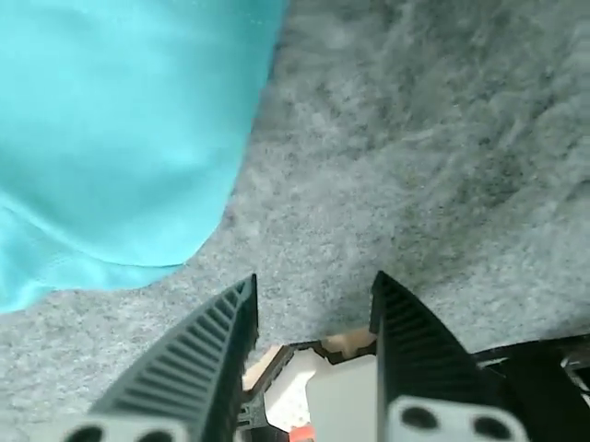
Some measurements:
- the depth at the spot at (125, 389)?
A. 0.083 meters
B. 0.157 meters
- A
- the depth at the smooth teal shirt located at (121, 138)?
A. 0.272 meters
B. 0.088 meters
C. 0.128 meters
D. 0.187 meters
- C
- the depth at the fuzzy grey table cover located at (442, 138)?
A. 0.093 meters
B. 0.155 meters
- B
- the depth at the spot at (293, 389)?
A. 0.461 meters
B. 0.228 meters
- B
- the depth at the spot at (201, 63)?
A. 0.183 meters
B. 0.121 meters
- B
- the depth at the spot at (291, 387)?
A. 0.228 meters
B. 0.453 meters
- A
